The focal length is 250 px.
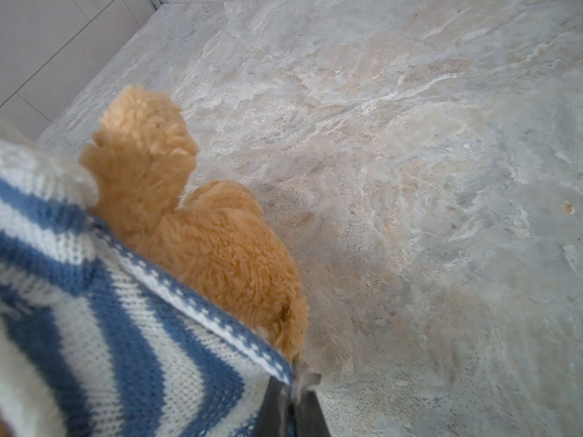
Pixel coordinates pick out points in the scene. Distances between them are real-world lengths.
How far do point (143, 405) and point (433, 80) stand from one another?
384mm

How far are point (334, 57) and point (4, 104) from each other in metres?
0.617

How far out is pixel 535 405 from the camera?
160 mm

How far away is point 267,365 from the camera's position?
0.259ft

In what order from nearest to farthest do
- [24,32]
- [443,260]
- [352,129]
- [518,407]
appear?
[518,407] < [443,260] < [352,129] < [24,32]

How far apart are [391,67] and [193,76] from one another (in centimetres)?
32.1

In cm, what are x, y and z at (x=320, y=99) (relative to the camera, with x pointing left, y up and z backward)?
(-3.7, 14.7, -34.1)

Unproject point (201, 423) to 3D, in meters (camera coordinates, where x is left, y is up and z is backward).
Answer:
(0.032, -0.068, -0.082)

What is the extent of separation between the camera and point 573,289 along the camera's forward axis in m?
0.187

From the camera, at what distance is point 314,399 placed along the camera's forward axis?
0.070 meters

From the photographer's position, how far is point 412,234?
0.756 ft

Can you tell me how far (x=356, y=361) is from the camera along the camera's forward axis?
0.631 feet

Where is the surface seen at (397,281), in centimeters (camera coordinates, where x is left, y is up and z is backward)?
(-9.2, -5.2, -21.4)

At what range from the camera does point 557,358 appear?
170 mm

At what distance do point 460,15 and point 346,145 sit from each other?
24.4 cm

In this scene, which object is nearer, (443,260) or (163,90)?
(443,260)

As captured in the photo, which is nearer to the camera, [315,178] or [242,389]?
[242,389]

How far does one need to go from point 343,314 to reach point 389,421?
0.076 metres

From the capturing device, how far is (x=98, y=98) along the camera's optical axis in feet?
1.578

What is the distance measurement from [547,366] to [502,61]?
30.0cm

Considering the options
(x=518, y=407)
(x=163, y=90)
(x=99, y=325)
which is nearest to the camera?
(x=99, y=325)

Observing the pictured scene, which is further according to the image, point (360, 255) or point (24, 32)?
point (24, 32)

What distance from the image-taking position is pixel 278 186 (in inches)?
11.36
